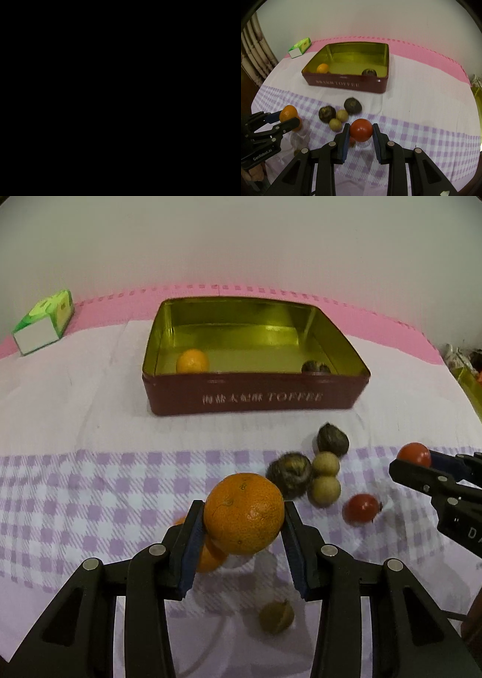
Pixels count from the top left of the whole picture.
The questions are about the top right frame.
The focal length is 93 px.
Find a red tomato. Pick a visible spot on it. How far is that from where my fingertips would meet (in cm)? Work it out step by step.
Where the fingertips would meet: pixel (361, 127), depth ≈ 12.9 cm
Red tomato: pixel (360, 130), depth ≈ 10.0 cm
Forward = object depth - fingertip depth = 10.0 - 12.9 = -2.9 cm
Right of the fingertips ≈ -0.1 cm
Down from the fingertips ≈ -0.6 cm
Total distance = √(forward² + right² + down²) = √((-2.9)² + (-0.1)² + (-0.6)²) = 3.0 cm
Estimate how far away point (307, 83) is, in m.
0.260
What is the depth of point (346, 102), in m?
0.184
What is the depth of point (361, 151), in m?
0.154
